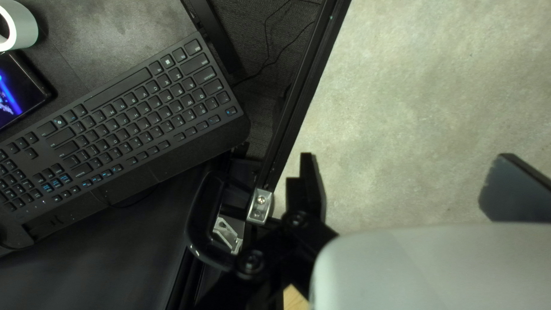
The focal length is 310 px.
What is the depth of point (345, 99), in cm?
27.9
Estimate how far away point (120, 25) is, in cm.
41.3
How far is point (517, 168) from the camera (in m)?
0.133
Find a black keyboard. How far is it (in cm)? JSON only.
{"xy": [169, 100], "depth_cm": 44.1}
